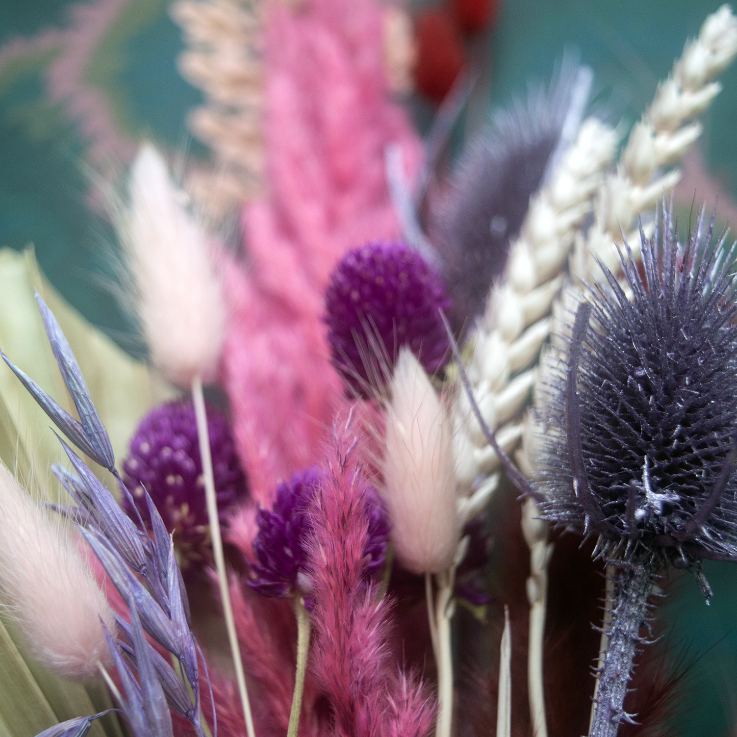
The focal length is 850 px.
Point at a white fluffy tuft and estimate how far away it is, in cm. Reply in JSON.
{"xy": [171, 274], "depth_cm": 12.2}
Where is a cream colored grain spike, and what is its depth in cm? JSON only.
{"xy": [528, 301], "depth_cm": 11.6}
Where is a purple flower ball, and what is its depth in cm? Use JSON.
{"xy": [183, 475], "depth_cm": 11.8}
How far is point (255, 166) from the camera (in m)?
0.165
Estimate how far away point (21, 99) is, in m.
0.156
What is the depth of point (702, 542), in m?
0.094
